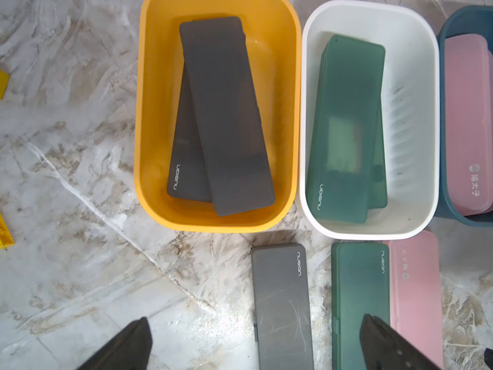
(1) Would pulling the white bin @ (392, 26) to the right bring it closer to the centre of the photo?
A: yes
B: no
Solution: B
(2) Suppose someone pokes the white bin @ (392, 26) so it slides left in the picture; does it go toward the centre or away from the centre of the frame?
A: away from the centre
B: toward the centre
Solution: B
